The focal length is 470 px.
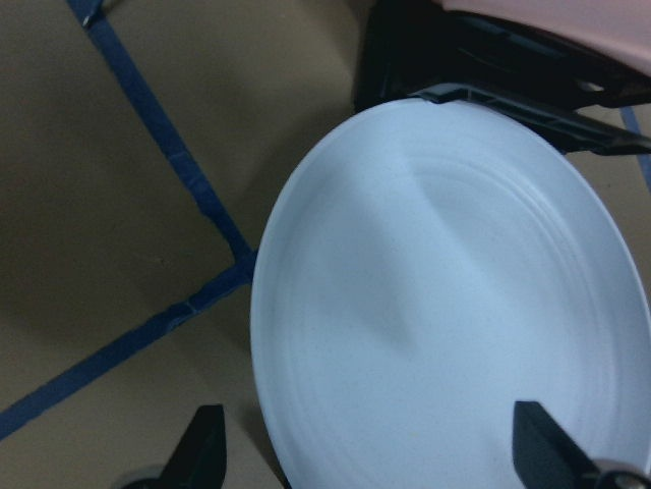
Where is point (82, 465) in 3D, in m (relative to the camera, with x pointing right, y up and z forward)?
(-0.104, -0.093, 0.199)

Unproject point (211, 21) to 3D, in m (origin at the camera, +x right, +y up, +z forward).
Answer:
(-0.051, 0.098, 0.205)

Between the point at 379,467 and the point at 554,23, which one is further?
the point at 379,467

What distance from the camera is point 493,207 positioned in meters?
0.228

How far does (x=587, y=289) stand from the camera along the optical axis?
0.234 meters

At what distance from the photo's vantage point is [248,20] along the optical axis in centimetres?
21.0

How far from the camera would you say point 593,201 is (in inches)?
8.89

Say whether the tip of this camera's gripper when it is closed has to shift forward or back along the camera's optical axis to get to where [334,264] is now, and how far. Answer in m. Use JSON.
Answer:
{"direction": "forward", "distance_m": 0.041}

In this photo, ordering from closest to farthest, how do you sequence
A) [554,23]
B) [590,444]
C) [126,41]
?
[554,23] → [126,41] → [590,444]

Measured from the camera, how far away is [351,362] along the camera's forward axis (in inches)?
7.99

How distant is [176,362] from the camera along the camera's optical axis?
210mm

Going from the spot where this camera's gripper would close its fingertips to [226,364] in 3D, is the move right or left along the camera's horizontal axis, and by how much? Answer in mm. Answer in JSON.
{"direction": "left", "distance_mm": 59}

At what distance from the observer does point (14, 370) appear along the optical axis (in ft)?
0.621

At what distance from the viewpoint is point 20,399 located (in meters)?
0.191

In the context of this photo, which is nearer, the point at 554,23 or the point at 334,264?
the point at 554,23

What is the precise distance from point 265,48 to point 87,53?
0.242ft

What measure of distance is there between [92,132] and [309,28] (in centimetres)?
10.7

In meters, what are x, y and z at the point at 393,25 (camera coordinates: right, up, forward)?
(0.028, 0.095, 0.203)

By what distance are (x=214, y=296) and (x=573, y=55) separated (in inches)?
6.90

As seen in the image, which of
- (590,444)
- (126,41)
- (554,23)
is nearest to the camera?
(554,23)

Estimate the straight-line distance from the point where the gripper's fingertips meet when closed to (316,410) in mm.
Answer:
38

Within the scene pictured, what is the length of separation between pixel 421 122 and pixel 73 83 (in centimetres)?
14.3

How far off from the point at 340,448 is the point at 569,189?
15.8 cm

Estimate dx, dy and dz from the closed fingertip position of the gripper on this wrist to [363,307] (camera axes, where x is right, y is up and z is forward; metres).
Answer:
(0.003, 0.031, 0.046)

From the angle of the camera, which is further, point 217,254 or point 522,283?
point 522,283

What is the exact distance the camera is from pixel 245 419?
22.1 centimetres

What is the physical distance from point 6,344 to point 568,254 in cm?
25.5
